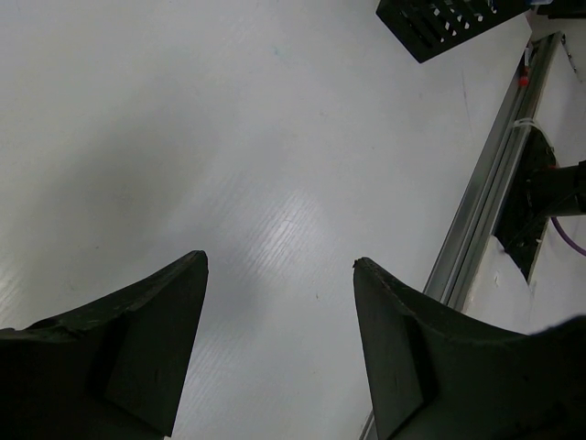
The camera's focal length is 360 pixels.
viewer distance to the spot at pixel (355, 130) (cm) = 32
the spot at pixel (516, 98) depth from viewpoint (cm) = 53
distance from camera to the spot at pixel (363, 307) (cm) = 13
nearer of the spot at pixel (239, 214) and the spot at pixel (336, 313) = spot at pixel (239, 214)
